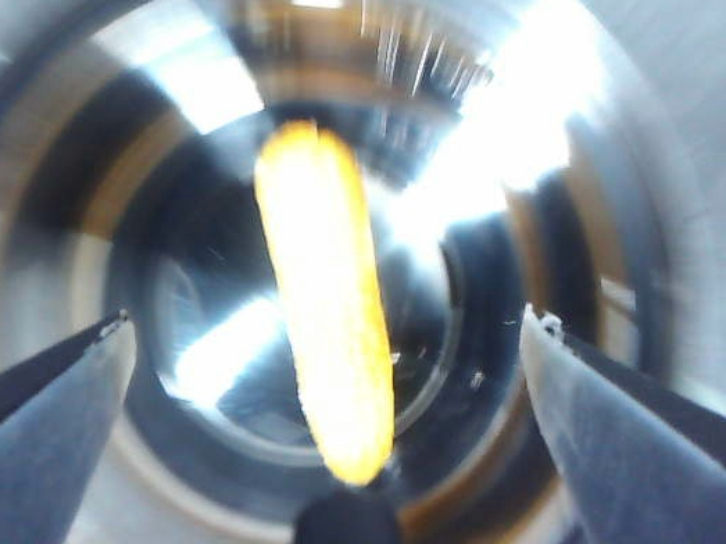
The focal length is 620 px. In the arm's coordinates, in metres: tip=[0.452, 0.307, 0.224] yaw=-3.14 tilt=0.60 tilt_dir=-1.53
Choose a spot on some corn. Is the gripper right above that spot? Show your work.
Corn: pixel (324, 301)
Where the gripper would land: (342, 338)
Offset right in the image ≈ -0.007 m
Offset up in the image ≈ 0.013 m
Image right, in the arm's axes = (cos(yaw), sin(yaw)) = (cos(-3.14), sin(-3.14)) = (-1.000, -0.002)
Image up, in the arm's axes = (-sin(yaw), cos(yaw)) = (0.002, -1.000)
Move = offset right × image right + offset up × image up = -0.007 × (-1.000, -0.002) + 0.013 × (0.002, -1.000) = (0.007, -0.013) m
Target = tip + move = (0.452, 0.307) + (0.007, -0.013) = (0.459, 0.294) m
Distance to move = √(0.007² + (-0.013)²) = 0.015 m
Lined up (within 0.02 m)? 0.015 < 0.02, so yes
